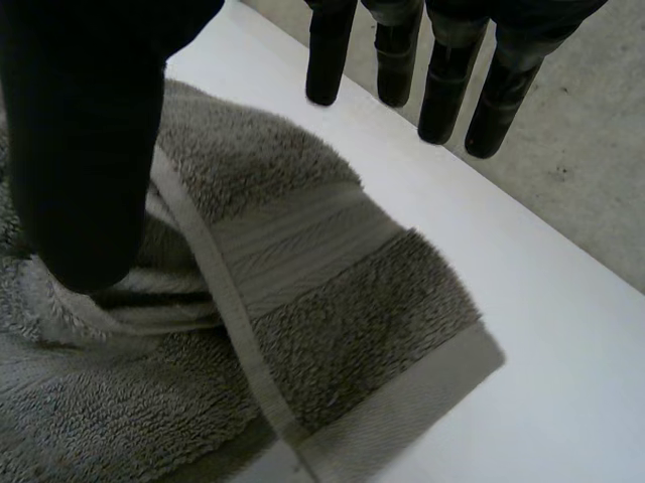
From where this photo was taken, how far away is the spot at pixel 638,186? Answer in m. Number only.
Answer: 0.55
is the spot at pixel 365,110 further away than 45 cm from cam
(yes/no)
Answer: yes
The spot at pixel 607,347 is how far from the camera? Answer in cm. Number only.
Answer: 46
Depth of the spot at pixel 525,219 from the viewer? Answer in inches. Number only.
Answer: 24
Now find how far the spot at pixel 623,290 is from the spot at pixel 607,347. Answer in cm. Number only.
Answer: 15
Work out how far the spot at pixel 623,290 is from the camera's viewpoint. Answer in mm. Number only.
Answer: 562
